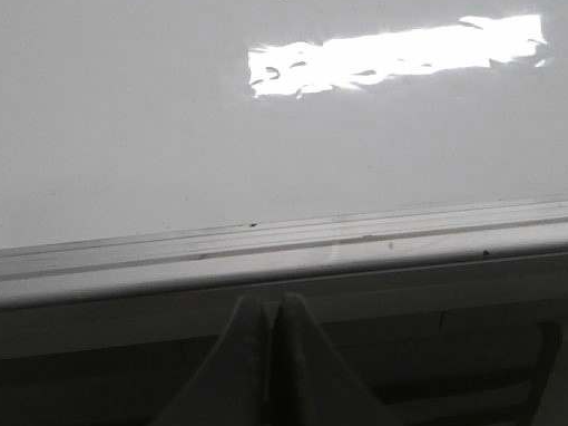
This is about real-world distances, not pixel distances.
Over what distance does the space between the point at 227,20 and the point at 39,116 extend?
0.290ft

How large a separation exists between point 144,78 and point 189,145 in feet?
0.114

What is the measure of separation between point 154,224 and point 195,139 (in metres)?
0.037

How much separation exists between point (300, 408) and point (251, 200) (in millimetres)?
136

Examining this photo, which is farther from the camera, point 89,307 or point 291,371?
point 89,307

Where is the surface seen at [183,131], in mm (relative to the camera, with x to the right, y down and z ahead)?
(-40, -32, 214)

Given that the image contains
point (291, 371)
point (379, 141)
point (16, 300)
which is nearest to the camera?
point (291, 371)

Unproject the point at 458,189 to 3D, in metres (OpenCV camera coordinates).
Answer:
(0.068, -0.009, 0.216)

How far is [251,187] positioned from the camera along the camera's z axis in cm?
21.0

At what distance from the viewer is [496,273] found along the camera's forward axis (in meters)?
0.222

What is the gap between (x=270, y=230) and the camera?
0.206 meters

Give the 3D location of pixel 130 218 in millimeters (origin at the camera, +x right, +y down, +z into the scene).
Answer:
(-57, 2, 203)

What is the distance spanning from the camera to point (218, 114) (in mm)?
217

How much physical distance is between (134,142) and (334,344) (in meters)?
0.140

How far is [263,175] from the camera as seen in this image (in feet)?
0.694

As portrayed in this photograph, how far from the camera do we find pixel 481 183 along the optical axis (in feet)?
0.714

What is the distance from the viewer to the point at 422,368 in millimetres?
324

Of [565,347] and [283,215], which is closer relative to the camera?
[283,215]

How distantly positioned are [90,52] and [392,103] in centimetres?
12.6

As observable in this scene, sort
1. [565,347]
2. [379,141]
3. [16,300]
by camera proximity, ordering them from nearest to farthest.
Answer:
[16,300], [379,141], [565,347]

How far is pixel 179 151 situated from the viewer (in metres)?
0.211

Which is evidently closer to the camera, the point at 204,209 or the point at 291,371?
the point at 291,371

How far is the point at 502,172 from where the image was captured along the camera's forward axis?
220 mm
